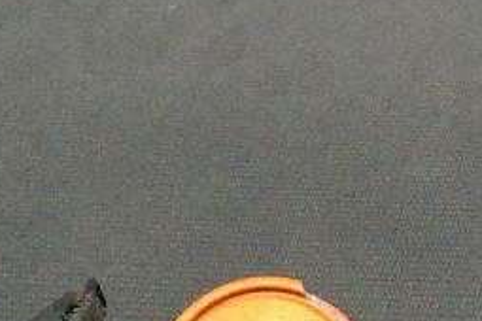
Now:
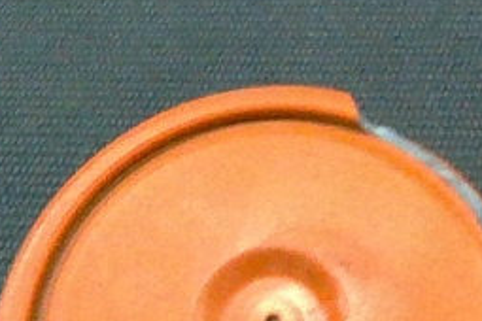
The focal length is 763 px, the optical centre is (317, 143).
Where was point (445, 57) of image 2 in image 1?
[385, 232]
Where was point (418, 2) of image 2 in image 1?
[371, 194]
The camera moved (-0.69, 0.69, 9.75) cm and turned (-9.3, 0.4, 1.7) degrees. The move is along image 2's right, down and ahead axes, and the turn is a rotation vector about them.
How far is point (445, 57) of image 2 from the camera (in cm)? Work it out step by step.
In image 1: (385, 232)
Lens distortion: small
Corrected for the turn = (385, 232) rotated by (9.3, -0.4, -1.7) degrees = (380, 106)
Shift in x = 380 - 445 = -65 px
Pixels from centre = 380 - 317 = 63 px
Depth = (focal length * move right - pixels from centre * move ahead) / shift = (763 * (-0.69) - 63 * 9.75) / (-65) = (-526.47 - 614.25) / (-65) = -1140.72 / (-65) = 17.5 cm
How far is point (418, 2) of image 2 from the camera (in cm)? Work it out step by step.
In image 1: (371, 194)
Lens distortion: small
Corrected for the turn = (371, 194) rotated by (9.3, -0.4, -1.7) degrees = (365, 68)
Shift in y = 68 - 2 = 66 px
Pixels from centre = 68 - 143 = -75 px
Depth = (focal length * move down - pixels from centre * move ahead) / shift = (763 * 0.69 - (-75) * 9.75) / 66 = (526.47 - (-731.25)) / 66 = 1257.72 / 66 = 19.1 cm
